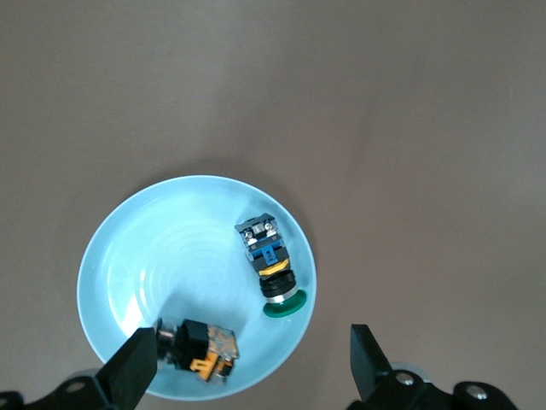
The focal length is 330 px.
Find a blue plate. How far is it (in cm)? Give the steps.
Pixel: (165, 256)
Endpoints: (103, 222), (292, 350)
Span in pixels = √((292 - 103)² + (350 - 222)²) = 228 px
Physical span ≈ 18.6 cm
Depth = focal length × physical span / span in pixels = 330 × 18.6 / 228 = 26.9 cm
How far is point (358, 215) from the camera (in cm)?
29.9
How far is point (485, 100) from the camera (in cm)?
31.1
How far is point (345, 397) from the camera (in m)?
0.318
